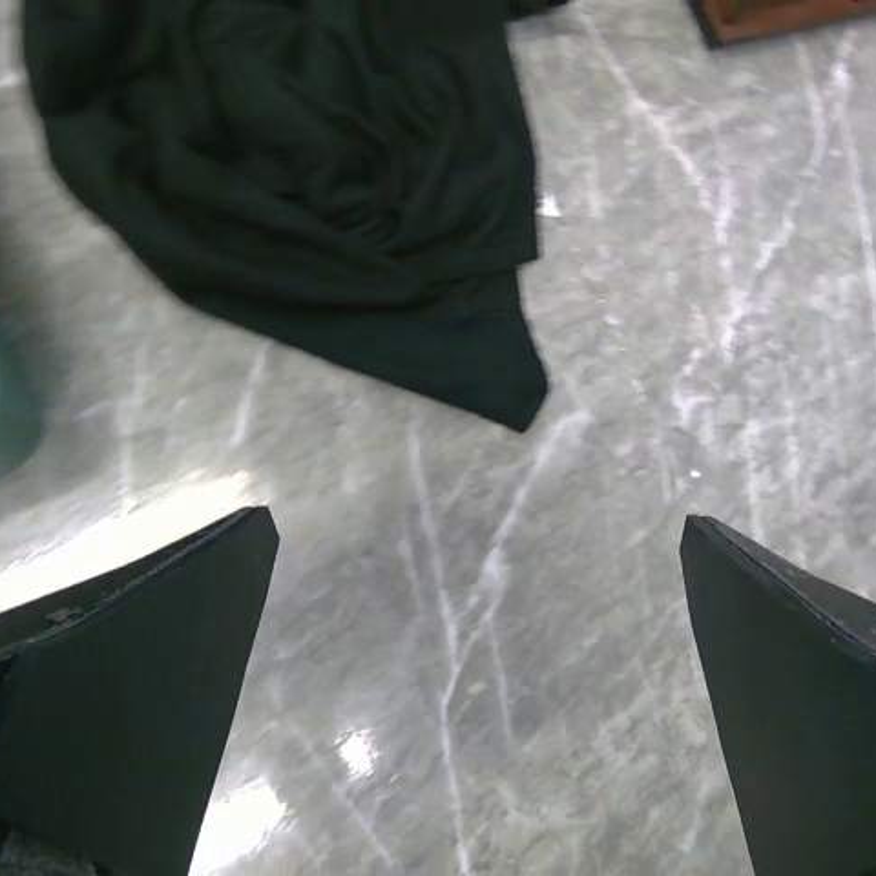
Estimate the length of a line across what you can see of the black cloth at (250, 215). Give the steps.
Actual size ≈ 18.9 cm
Edges: (97, 215), (533, 215)
Size in the image = 533 - 97 = 436 px
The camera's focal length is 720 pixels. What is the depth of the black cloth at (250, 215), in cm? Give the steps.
Depth = focal length * actual size / size in the image = 720 * 18.9 / 436 = 31.2 cm
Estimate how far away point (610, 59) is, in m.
0.399
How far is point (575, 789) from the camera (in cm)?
34.0
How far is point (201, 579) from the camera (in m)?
0.114
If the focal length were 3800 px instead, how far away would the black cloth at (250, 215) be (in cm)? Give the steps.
Depth = focal length * actual size / size in the image = 3800 * 18.9 / 436 = 164.7 cm
